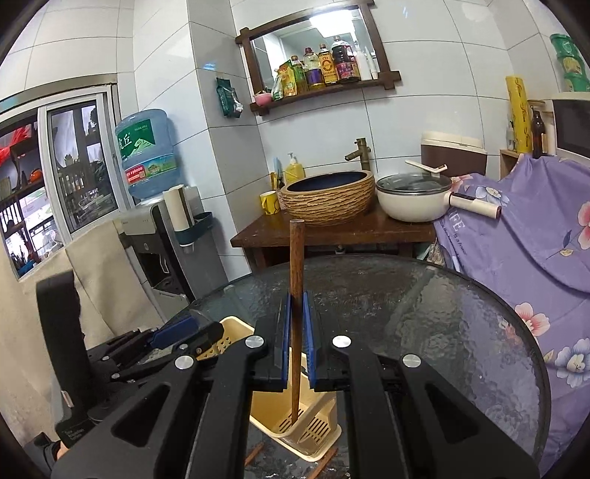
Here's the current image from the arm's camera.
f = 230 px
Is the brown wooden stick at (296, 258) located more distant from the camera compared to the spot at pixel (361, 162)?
no
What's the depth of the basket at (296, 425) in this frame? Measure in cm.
Somewhere near 11.6 cm.
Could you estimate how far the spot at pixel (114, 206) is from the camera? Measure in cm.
Approximately 90.0 cm.
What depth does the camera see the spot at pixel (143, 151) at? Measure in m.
Around 0.744 m.
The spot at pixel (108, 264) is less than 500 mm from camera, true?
no
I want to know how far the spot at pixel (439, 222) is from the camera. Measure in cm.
It's about 64.4 cm away.
